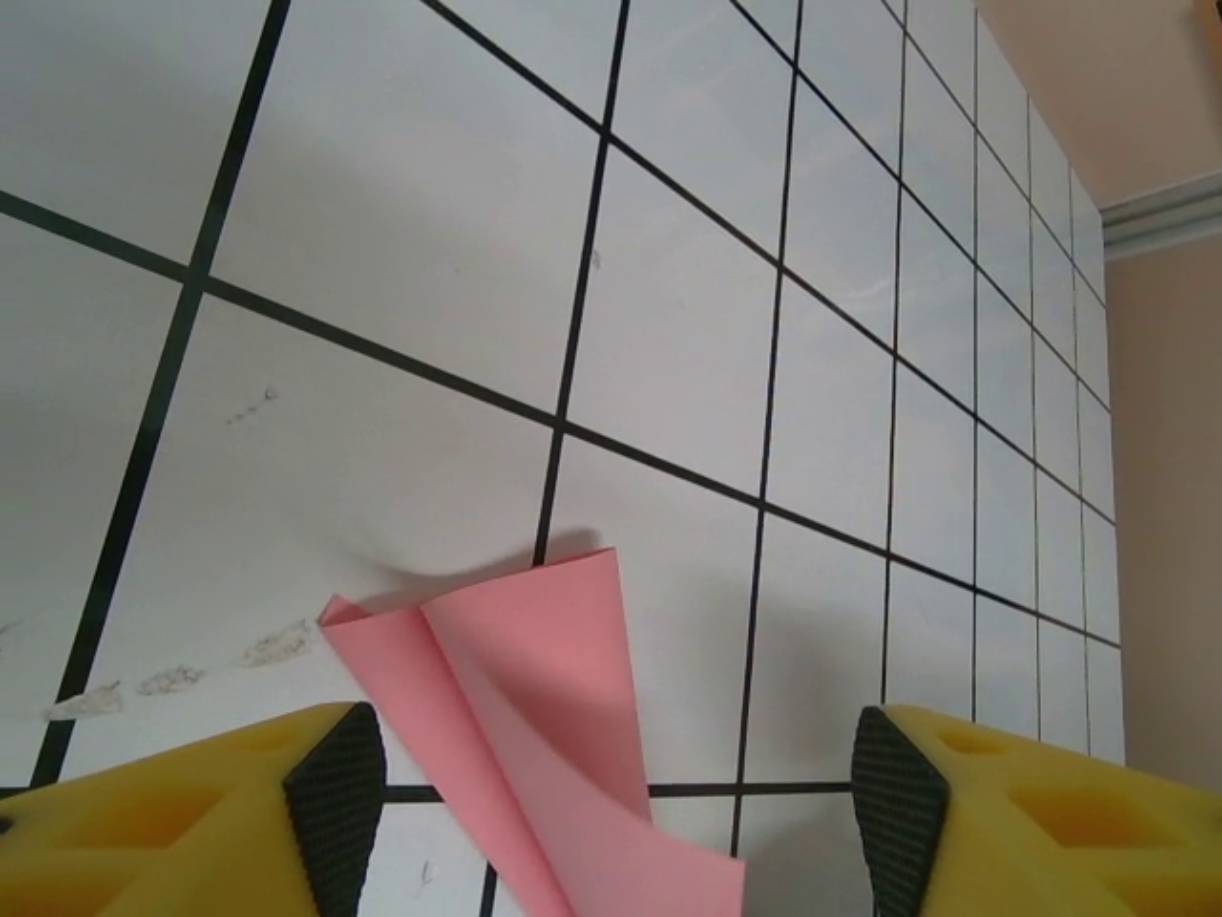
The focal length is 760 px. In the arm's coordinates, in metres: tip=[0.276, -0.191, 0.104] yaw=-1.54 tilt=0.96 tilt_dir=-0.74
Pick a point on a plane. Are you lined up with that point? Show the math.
Plane: at (556, 692)
Where the gripper would land if lowered straight down: (298, 675)
Offset right in the picture ≈ 0.072 m
Offset up in the picture ≈ -0.010 m
Picture right, in the arm's axes = (cos(yaw), sin(yaw)) = (cos(-1.54), sin(-1.54)) = (0.031, -1.000)
Picture up, in the arm's axes = (-sin(yaw), cos(yaw)) = (1.000, 0.031)
Move = offset right · picture right + offset up · picture up = 0.072 · (0.031, -1.000) + (-0.010) · (1.000, 0.031) = (-0.008, -0.072) m
Target = tip + move = (0.276, -0.191) + (-0.008, -0.072) = (0.268, -0.263) m
Distance to move = √((-0.008)² + (-0.072)²) = 0.072 m
Lined up (within 0.02 m)? 0.072 ≥ 0.02, so no
